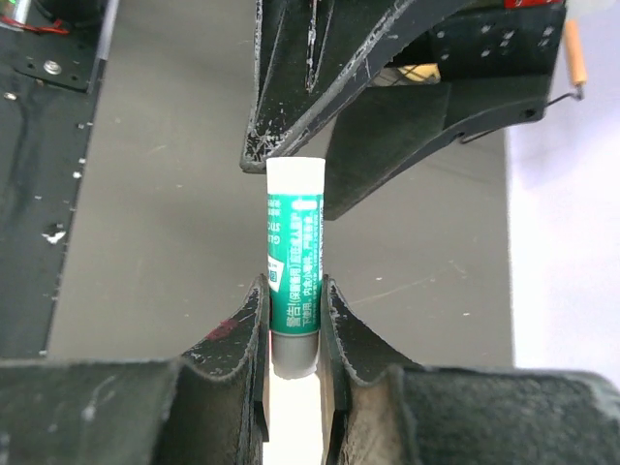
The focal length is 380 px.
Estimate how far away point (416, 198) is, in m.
0.629
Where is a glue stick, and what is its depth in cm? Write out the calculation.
Position in the image: (295, 178)
Opposite edges: (295, 157), (295, 378)
Size in the image = 378 − 157 = 221 px
Physical size ≈ 7.5 cm
Depth = focal length × physical size ÷ size in the image = 380 × 7.5 ÷ 221 = 12.9 cm
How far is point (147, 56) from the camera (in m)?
0.466
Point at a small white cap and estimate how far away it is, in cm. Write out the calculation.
Position in the image: (294, 353)
Opposite edges: (294, 336), (294, 379)
Size in the image = 379 − 336 = 43 px
Physical size ≈ 1.5 cm
Depth = focal length × physical size ÷ size in the image = 380 × 1.5 ÷ 43 = 13.3 cm
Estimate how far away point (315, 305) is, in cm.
13.0
